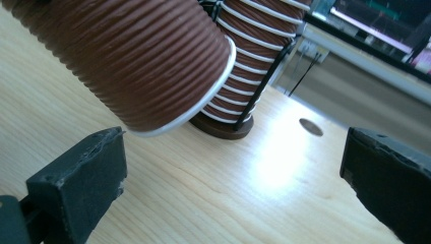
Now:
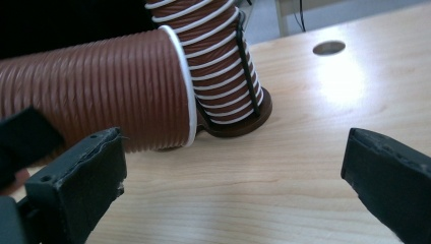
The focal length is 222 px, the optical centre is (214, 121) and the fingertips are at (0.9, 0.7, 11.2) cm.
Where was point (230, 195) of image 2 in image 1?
[168, 175]
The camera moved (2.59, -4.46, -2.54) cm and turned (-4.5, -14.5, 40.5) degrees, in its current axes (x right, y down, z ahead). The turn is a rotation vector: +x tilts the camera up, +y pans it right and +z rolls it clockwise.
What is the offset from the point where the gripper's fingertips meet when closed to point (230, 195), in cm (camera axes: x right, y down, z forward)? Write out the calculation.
Match in image 1: (168, 175)
Lens distortion: small
Without the rotation = (168, 175) rotated by (4.5, 14.5, -40.5) degrees = (260, 156)
Parallax in y = 156 - 195 = -39 px
Pixels from centre = 156 - 121 = 35 px
Depth = (focal length · move down - pixels from centre · move ahead) / parallax = (222 · (-4.46) - 35 · (-2.54)) / (-39) = (-990.12 - (-88.9)) / (-39) = -901.22 / (-39) = 23.1 cm
Right of the camera = (x - centre x) · depth / focal length = (230 - 214) · 23.1 / 222 = 1.7 cm
Down from the camera = (y - centre y) · depth / focal length = (195 - 121) · 23.1 / 222 = 7.7 cm
From the fingertips = (right, down, depth) - fingertips = (1.7, 7.7, 23.1) - (0.9, 0.7, 11.2) = (0.8, 7.0, 11.9) cm
Between the fingers? no
